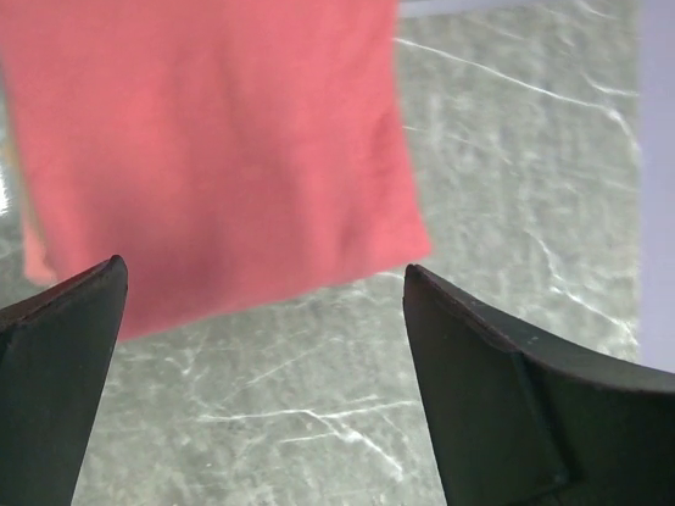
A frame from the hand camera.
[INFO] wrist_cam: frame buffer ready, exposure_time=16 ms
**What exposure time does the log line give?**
16 ms

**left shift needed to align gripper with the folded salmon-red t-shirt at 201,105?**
Yes

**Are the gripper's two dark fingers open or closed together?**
Open

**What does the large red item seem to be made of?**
It seems to be made of soft fabric.

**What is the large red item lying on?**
On a grey, white-veined surface

